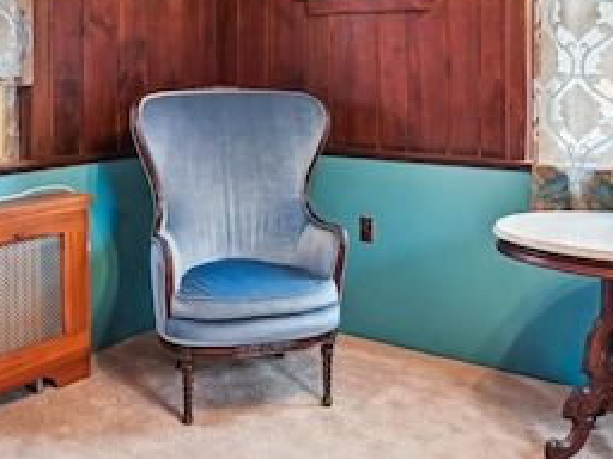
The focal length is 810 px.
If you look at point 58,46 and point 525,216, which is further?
point 58,46

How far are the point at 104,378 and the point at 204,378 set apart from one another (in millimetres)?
384

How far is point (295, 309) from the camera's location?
279 centimetres

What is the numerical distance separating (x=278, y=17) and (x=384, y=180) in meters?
0.93

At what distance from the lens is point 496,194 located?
3.14 meters

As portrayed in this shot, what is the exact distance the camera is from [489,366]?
10.7 ft

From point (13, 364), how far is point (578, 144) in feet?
6.99

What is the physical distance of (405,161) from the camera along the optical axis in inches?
133

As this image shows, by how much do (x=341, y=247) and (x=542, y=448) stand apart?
0.95 meters

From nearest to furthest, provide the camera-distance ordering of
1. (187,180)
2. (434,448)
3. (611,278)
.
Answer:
1. (611,278)
2. (434,448)
3. (187,180)

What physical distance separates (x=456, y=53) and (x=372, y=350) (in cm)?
129

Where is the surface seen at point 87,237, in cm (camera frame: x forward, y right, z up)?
(314, -83, -2)

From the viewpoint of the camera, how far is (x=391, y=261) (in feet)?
11.4

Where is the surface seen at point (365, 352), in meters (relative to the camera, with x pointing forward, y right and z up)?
(3.45, 0.25, -0.50)

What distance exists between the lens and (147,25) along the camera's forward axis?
355 cm

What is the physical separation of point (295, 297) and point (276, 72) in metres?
1.34

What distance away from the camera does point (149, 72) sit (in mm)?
3605

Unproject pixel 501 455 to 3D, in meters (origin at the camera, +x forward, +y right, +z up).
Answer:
(2.55, 0.60, -0.68)

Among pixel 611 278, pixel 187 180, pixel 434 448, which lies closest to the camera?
pixel 611 278

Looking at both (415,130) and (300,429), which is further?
(415,130)

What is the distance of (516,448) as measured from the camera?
259cm

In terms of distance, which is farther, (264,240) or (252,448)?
(264,240)

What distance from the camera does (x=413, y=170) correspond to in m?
3.35
